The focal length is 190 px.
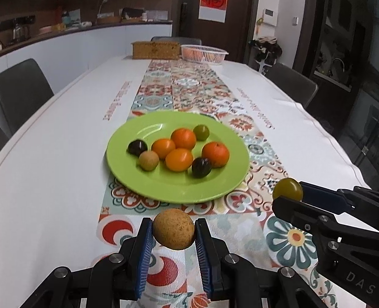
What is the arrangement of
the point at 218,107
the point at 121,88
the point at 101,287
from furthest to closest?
the point at 121,88
the point at 218,107
the point at 101,287

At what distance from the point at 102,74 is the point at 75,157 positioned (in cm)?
53.6

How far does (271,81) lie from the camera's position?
819mm

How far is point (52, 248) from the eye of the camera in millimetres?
148

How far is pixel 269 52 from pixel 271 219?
2.128 meters

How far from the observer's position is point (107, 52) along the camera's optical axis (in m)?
1.614

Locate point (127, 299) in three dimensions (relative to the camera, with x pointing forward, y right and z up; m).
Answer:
(0.058, -0.025, -0.061)

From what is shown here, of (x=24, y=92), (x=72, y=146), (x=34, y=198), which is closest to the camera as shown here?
(x=34, y=198)

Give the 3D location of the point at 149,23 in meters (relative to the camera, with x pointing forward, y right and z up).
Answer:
(1.513, -0.356, 1.320)

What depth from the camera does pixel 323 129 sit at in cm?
49.3

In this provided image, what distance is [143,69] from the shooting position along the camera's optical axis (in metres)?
0.710

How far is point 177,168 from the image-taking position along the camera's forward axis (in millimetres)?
248

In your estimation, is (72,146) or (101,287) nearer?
(101,287)

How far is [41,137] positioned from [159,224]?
0.361 m

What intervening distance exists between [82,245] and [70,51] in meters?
1.685

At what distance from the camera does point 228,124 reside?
39.8 centimetres

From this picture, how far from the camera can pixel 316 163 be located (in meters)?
0.340

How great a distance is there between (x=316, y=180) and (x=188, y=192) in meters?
0.256

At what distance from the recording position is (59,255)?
145mm

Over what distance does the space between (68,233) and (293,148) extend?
429 mm

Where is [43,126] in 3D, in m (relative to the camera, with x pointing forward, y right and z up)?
(0.338, -0.335, 0.077)

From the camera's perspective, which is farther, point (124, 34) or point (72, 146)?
point (124, 34)

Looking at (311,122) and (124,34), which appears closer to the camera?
(311,122)
